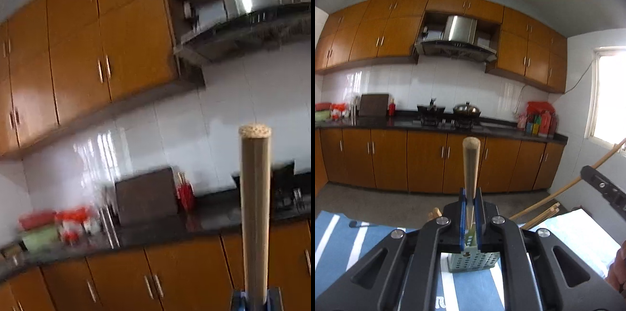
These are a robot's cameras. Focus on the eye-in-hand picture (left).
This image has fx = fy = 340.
Depth order question: does the surface at 130,249 come after the surface at 76,61 going away from the camera? No.
I'm trying to figure out if the surface at 282,47 or the surface at 35,126 is closer to the camera. Which? Answer in a sentence. Of the surface at 282,47 and the surface at 35,126, the lower depth value goes to the surface at 282,47.
The surface at 236,92 or the surface at 105,219, which one's closer? Answer in a sentence. In the comparison between the surface at 105,219 and the surface at 236,92, the closer to the camera is the surface at 236,92.
